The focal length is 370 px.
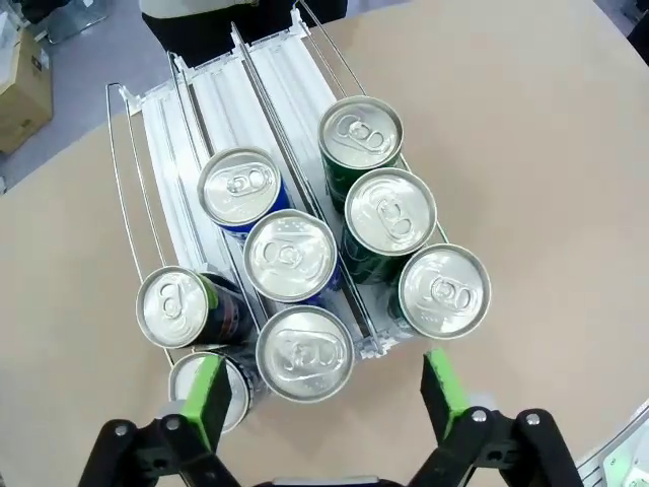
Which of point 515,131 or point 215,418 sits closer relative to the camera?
point 215,418

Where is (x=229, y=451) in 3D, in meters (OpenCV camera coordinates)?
(-0.094, 0.198, 0.304)

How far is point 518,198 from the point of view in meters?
0.340

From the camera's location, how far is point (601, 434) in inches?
11.02

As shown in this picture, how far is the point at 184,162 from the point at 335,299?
0.705ft

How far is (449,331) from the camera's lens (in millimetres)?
185

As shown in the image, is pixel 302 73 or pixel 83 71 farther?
pixel 83 71

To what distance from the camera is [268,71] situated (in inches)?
15.04

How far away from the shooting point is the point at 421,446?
0.973 feet

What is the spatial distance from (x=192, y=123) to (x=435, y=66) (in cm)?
28.8

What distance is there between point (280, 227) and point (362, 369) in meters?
0.178

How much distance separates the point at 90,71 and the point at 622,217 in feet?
7.273

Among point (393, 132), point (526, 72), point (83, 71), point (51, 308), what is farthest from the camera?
point (83, 71)

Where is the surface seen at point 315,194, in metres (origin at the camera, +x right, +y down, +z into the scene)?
(-0.011, -0.049, 0.347)

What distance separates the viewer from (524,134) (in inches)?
14.00

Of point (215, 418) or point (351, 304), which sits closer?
point (215, 418)

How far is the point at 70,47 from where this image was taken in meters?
1.602

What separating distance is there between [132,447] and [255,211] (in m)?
0.146

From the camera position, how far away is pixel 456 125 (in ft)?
1.185

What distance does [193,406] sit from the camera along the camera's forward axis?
0.339 ft

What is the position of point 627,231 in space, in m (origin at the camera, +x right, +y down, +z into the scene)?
(0.353, -0.017, 0.325)

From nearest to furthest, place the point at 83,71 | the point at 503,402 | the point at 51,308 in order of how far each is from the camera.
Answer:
the point at 503,402 < the point at 51,308 < the point at 83,71

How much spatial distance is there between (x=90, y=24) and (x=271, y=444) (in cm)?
249.4
